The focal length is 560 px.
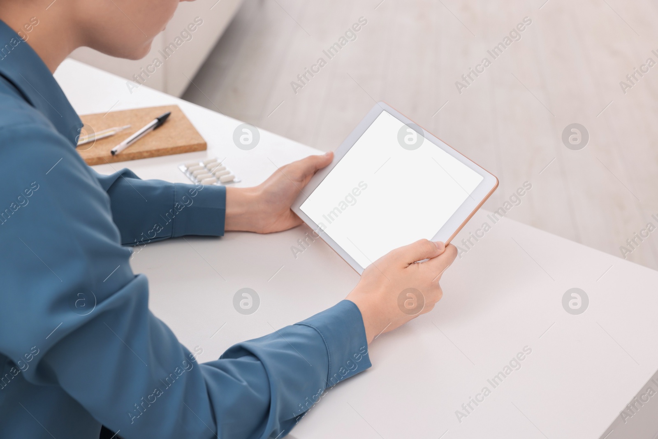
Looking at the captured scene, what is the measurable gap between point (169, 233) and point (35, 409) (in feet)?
1.33

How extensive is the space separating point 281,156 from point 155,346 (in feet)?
2.17

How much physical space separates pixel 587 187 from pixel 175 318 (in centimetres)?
205

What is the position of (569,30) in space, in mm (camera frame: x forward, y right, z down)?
(3699, 1592, -1251)

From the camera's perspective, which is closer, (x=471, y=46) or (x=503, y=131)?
(x=503, y=131)

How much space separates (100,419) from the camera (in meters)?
0.53

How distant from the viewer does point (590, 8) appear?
4027 mm

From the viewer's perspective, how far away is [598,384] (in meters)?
0.73

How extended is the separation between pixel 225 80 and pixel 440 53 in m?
1.28

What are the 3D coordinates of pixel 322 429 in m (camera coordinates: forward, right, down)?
(0.66, -0.01, 0.25)

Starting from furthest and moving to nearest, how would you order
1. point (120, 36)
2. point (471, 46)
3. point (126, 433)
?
point (471, 46) > point (120, 36) > point (126, 433)

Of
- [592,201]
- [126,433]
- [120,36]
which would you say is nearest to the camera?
[126,433]

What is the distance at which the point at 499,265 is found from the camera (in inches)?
36.7

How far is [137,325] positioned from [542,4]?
4.22 meters

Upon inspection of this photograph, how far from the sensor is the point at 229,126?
1227 millimetres

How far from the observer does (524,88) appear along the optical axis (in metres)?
3.00

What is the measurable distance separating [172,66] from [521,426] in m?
2.15

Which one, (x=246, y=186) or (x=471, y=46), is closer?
(x=246, y=186)

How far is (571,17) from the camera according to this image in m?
3.86

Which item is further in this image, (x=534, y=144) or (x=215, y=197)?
(x=534, y=144)

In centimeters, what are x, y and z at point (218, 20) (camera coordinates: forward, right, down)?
(285, -56, -102)

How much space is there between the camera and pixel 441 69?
314cm

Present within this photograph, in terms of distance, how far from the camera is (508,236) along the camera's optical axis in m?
1.00
